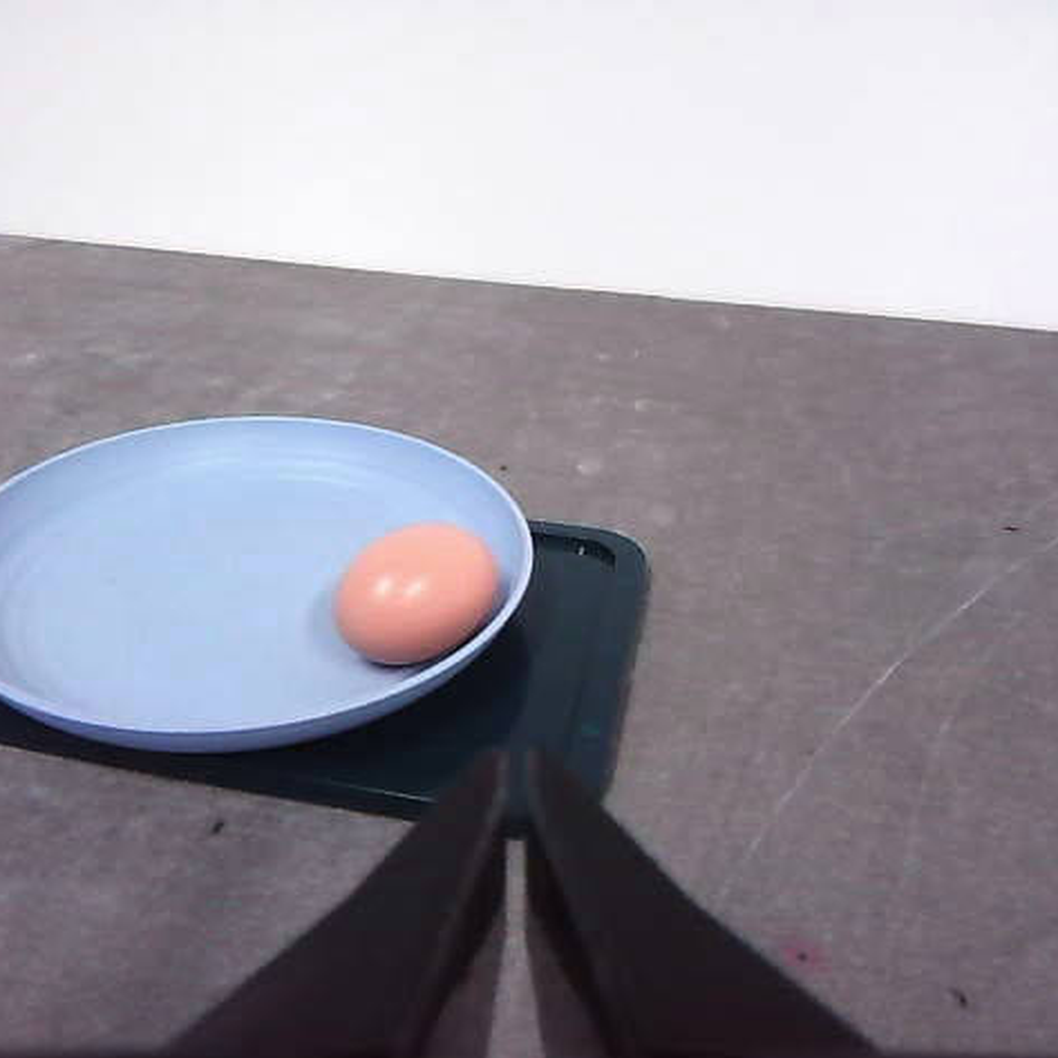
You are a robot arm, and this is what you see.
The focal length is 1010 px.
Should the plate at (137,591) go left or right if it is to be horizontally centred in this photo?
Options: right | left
right
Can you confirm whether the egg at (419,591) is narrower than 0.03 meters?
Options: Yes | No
No
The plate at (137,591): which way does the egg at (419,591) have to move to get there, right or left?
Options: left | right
left
